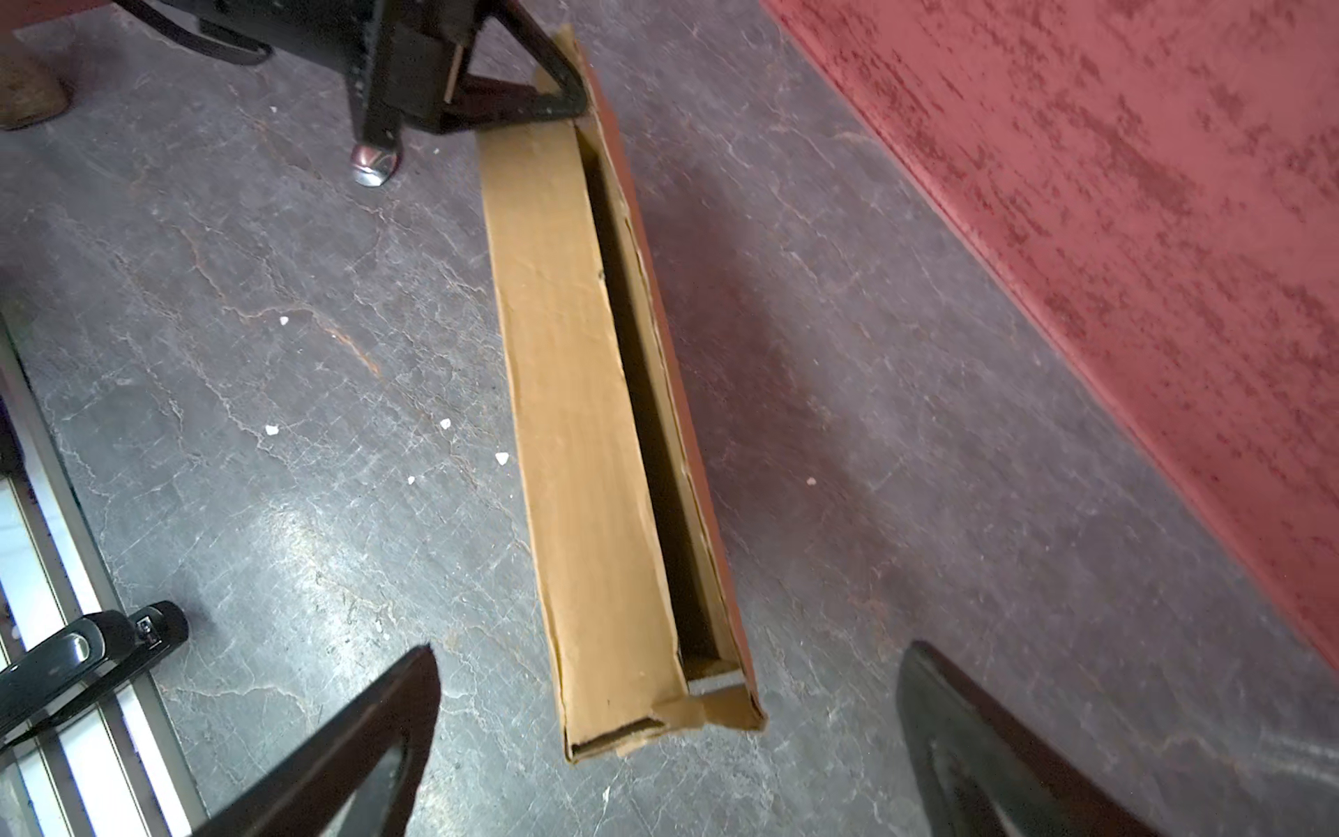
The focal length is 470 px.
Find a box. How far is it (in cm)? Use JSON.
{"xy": [648, 652], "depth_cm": 18.0}
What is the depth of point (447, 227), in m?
0.395
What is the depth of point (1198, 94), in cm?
31.5
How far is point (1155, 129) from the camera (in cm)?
33.9
